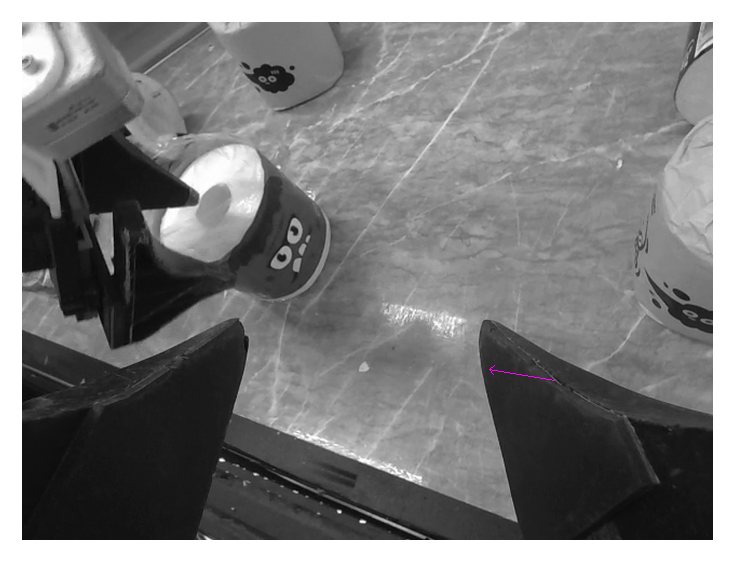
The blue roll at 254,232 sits nineteen centimetres from the gripper's fingertips.
